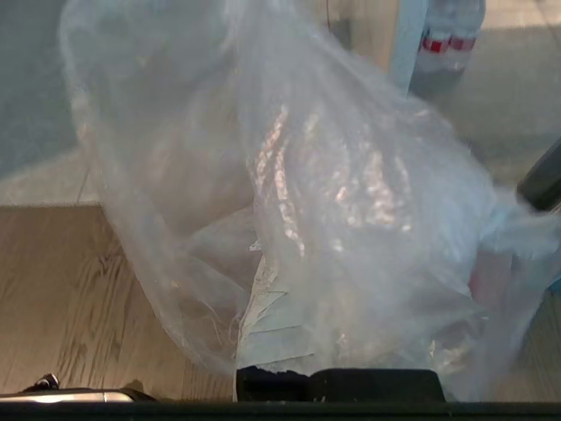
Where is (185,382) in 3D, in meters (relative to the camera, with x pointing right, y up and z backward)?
(-0.170, -0.307, -0.673)

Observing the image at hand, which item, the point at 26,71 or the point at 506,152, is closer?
the point at 506,152

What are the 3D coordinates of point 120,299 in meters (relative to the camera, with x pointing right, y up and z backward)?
(-0.324, -0.179, -0.762)

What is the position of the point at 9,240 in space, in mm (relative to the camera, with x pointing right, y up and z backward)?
(-619, -67, -859)

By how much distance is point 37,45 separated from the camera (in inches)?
48.58

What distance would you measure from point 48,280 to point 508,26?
4.558ft

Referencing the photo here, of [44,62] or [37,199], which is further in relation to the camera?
[44,62]

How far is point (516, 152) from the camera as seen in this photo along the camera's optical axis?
33.79 inches

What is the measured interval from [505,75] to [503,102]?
0.108m

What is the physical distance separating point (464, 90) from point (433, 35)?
0.161m

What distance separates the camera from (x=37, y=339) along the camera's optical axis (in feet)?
2.418

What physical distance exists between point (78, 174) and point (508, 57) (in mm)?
1183

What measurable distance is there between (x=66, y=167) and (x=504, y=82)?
1152mm

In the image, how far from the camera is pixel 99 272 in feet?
2.613

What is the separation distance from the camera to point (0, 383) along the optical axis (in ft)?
2.303

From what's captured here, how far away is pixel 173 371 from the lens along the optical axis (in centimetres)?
68.4

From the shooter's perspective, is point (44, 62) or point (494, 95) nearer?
point (494, 95)

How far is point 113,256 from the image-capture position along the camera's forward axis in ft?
2.665

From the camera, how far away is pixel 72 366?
2.313 ft

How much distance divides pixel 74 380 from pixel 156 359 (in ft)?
0.501

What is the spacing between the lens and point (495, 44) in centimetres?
106.2
